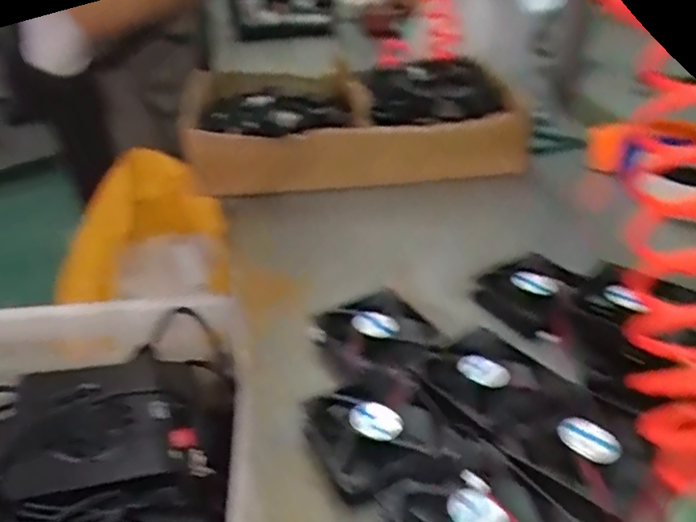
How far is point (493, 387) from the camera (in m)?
0.49
